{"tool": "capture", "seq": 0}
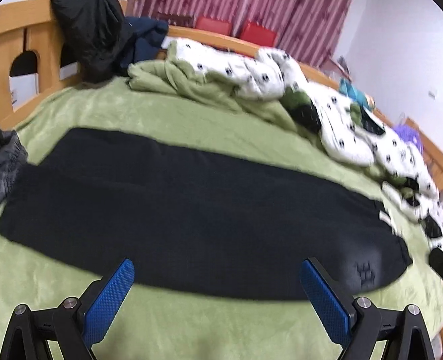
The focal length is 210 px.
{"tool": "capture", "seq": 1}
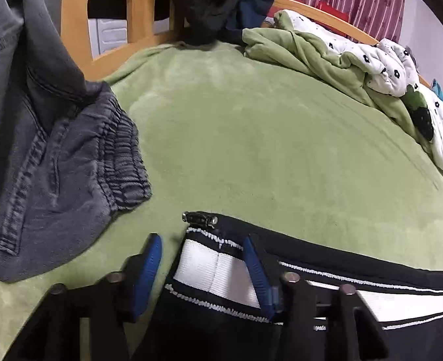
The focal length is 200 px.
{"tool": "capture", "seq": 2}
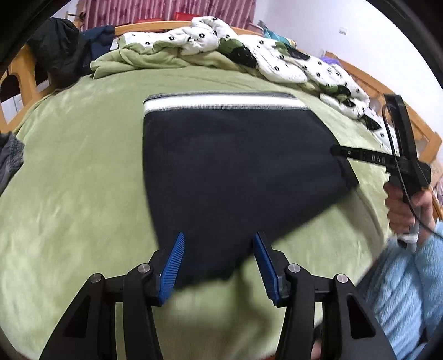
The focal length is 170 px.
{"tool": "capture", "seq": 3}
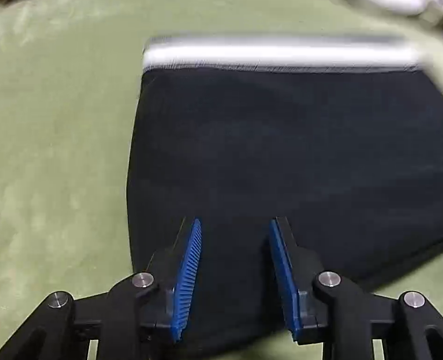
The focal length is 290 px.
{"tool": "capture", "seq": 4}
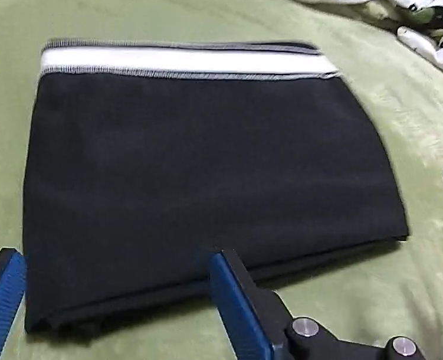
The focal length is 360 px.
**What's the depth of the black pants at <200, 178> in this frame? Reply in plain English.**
Measured from the camera, the black pants at <200, 178> are 10.3 inches away.

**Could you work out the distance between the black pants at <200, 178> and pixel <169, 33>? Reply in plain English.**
The actual distance between the black pants at <200, 178> and pixel <169, 33> is close to 12.2 inches.

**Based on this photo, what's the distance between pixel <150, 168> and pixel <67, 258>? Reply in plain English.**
Going straight from pixel <150, 168> to pixel <67, 258> covers 3.7 inches.

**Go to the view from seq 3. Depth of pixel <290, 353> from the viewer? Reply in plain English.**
Judging by eye, pixel <290, 353> is 5.4 inches from the camera.

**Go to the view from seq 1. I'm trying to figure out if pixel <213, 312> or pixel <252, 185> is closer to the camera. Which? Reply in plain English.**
Measured from the camera, the closer of pixel <213, 312> and pixel <252, 185> is pixel <213, 312>.

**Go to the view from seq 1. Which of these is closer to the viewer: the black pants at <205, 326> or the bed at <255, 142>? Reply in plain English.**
Out of the black pants at <205, 326> and the bed at <255, 142>, closest to the camera is the black pants.

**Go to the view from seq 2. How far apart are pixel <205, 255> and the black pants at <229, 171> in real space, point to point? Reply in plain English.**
Pixel <205, 255> and the black pants at <229, 171> are 3.5 inches apart.

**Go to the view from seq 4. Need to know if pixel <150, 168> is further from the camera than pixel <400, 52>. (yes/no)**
no

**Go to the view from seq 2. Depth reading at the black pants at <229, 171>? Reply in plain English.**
The black pants at <229, 171> have a depth from the camera of 7.1 inches.

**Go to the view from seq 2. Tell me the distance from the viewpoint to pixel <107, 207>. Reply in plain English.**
The distance from the camera to pixel <107, 207> comes out to 6.1 inches.

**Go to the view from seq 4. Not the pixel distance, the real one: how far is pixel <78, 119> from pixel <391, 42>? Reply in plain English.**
Pixel <391, 42> lies at a distance from pixel <78, 119> of about 32.6 inches.

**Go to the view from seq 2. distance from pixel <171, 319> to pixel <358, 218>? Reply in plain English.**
Measured in 3D, the distance from pixel <171, 319> to pixel <358, 218> is 11.6 inches.

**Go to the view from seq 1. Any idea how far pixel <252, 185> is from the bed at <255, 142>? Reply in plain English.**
The 3D distance between pixel <252, 185> and the bed at <255, 142> comes to 2.8 inches.

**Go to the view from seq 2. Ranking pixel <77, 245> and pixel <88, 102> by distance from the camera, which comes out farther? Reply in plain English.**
Of the two, pixel <77, 245> and pixel <88, 102>, the farther is pixel <88, 102>.

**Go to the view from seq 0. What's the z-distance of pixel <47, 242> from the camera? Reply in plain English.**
Judging by eye, pixel <47, 242> is 8.0 inches from the camera.

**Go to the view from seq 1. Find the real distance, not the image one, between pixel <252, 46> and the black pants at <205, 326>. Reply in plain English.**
Measured point to point, pixel <252, 46> and the black pants at <205, 326> are 25.6 inches apart.

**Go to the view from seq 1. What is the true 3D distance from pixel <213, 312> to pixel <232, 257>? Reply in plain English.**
The actual distance between pixel <213, 312> and pixel <232, 257> is close to 1.5 inches.

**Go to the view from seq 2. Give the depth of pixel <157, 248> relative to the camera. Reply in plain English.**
The camera is separated from pixel <157, 248> by 5.5 inches.

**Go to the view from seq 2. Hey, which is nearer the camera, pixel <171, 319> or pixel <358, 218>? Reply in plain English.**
Of the two, pixel <171, 319> and pixel <358, 218>, the one nearest the camera is pixel <171, 319>.

